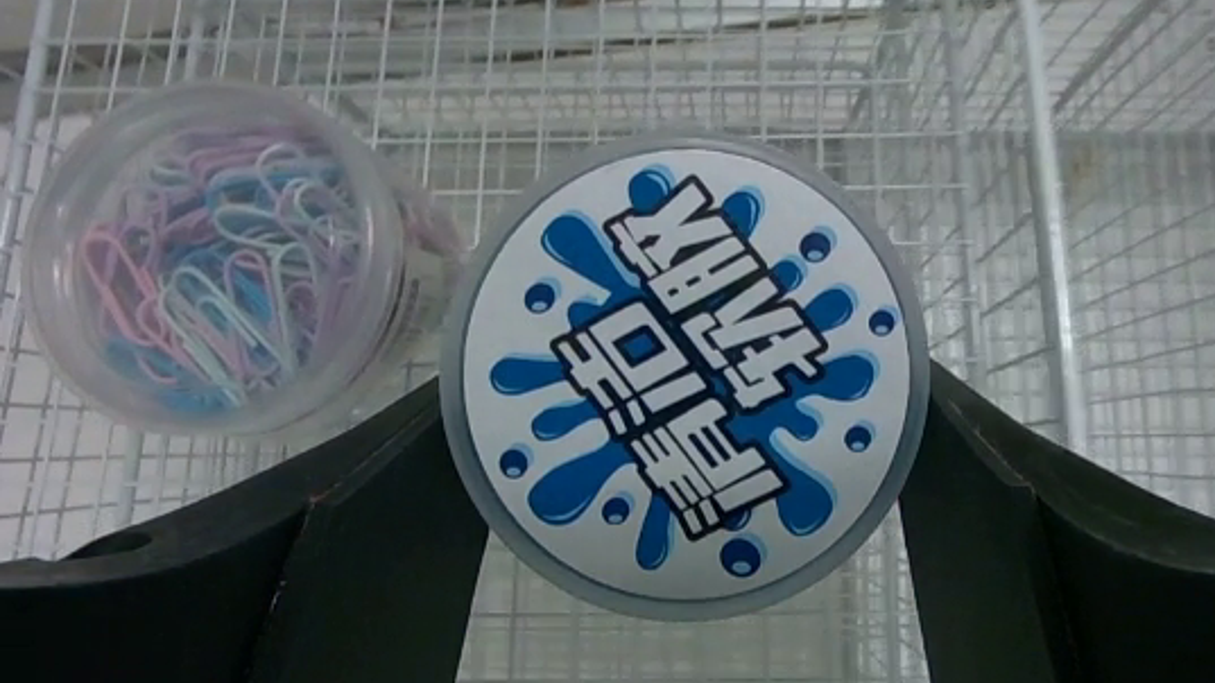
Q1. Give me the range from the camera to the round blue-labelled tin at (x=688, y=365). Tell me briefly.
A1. Approximately 4.5 in.

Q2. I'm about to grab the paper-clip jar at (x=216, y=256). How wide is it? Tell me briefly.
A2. It measures about 2.5 in.

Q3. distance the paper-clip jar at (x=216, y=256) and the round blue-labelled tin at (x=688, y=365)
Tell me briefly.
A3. The distance is about 3.5 in.

